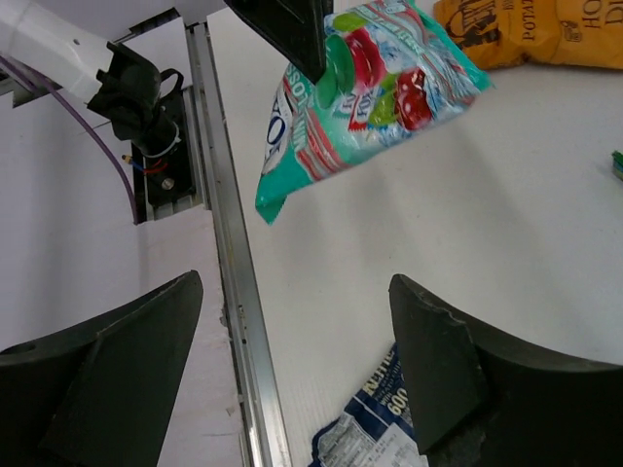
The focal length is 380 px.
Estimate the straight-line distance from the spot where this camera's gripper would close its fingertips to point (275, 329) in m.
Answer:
0.284

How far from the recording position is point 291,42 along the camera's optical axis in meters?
0.256

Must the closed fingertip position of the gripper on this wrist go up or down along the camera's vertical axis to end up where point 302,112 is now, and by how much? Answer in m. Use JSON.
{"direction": "up", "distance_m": 0.101}

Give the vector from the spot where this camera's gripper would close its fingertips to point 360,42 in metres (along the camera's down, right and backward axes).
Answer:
(-0.138, 0.036, -0.084)

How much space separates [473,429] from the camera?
0.249ft

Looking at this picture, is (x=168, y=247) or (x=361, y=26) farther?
(x=168, y=247)

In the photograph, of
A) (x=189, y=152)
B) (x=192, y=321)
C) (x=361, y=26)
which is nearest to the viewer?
(x=192, y=321)

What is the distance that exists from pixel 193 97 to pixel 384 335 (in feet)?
1.559

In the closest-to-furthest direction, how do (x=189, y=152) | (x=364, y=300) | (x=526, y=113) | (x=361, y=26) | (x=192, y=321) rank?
1. (x=192, y=321)
2. (x=361, y=26)
3. (x=364, y=300)
4. (x=526, y=113)
5. (x=189, y=152)

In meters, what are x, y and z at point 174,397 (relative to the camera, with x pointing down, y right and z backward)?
(0.052, -0.045, -0.124)

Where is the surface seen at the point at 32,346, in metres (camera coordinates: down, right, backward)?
(0.022, -0.057, -0.077)

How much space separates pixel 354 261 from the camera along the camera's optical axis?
1.405 feet

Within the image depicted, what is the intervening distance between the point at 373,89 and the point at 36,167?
0.660 metres

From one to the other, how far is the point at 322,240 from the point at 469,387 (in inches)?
14.67

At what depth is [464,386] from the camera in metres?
0.080

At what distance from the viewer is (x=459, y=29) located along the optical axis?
471 millimetres

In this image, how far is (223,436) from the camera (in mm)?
385

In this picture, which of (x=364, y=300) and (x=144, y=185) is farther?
(x=144, y=185)

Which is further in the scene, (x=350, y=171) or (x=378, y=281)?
(x=350, y=171)

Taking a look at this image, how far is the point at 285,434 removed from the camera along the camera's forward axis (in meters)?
0.376

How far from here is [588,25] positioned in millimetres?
431

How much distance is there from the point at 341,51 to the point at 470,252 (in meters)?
0.255

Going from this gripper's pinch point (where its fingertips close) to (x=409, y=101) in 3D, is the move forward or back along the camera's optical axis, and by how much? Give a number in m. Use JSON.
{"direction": "forward", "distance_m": 0.055}

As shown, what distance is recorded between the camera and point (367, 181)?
46.6 centimetres

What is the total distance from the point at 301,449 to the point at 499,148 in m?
0.390

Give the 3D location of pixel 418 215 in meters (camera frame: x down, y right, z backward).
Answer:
(-0.027, 0.120, -0.432)

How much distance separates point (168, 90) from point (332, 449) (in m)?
0.578
